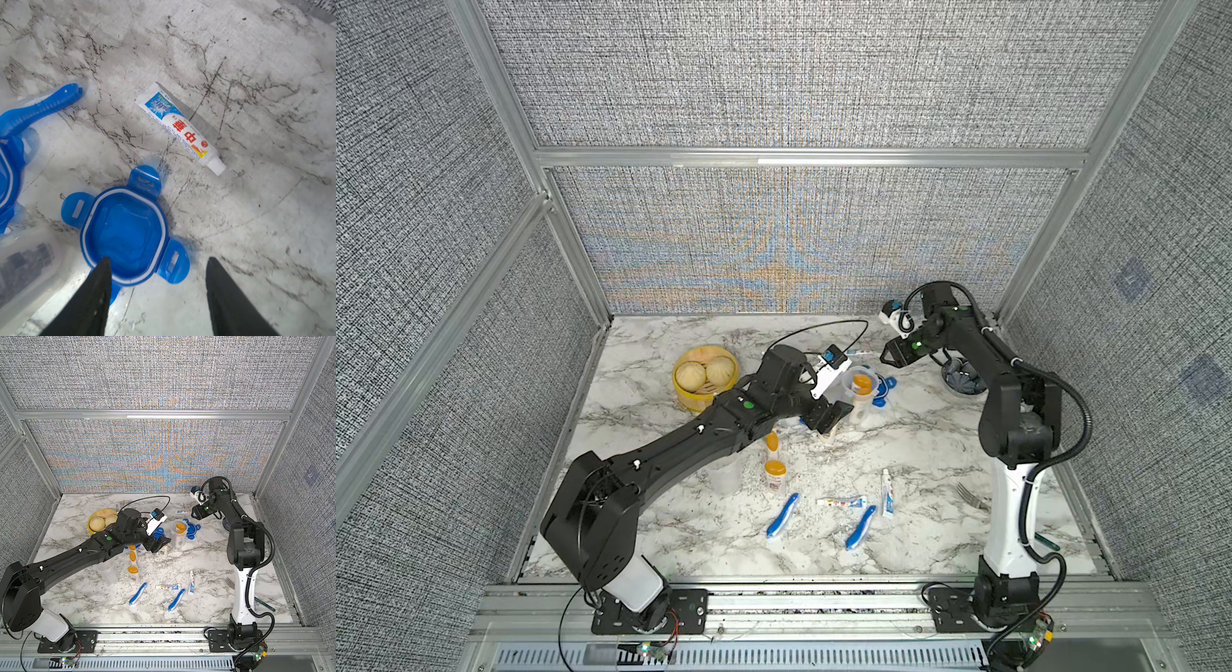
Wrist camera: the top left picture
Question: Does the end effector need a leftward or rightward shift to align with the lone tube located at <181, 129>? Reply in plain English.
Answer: Right, I think.

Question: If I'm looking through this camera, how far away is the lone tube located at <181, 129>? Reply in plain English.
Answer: Somewhere near 7 inches.

